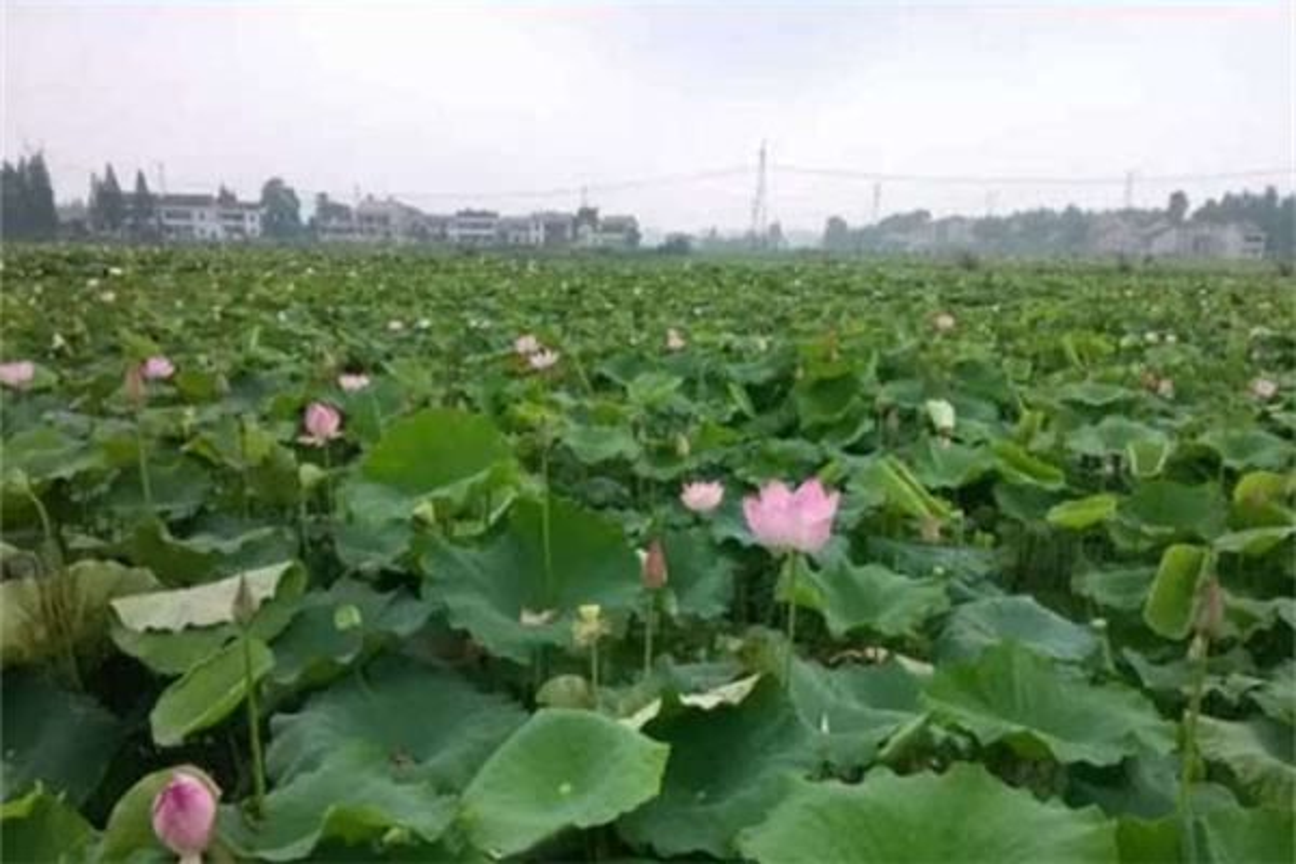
Seen from the camera, the green lotus leaf near 396,722 lies at a depth of 12.8 feet.
Measured from the camera, the farther of the lotus stem near 1191,741 and the pink lotus flower near 791,515 is the pink lotus flower.
A straight line from the green lotus leaf near 396,722 to the pink lotus flower near 791,515 would be 3.1 feet long.
The pink lotus flower near 791,515 measures 0.6 feet across.
